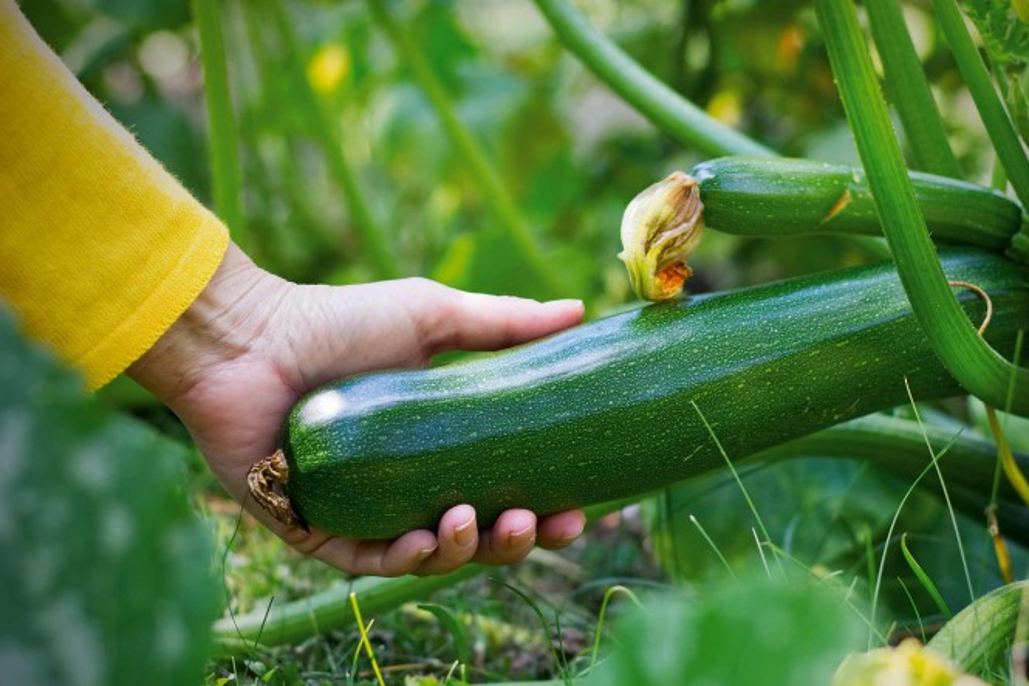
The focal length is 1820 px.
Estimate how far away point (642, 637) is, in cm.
47.6
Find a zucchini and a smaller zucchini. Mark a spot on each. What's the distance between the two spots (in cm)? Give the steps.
Zucchini: pixel (621, 398), depth ≈ 69.8 cm
Smaller zucchini: pixel (840, 200), depth ≈ 72.3 cm
Offset across the image ≈ 11.8 cm
Depth offset = 72.3 − 69.8 = 2.5 cm
Distance = √(offset across the image² + depth offset²) = √(11.8² + 2.5²) = 12.1 cm
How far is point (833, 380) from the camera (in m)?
0.711
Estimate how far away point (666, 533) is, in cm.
85.6
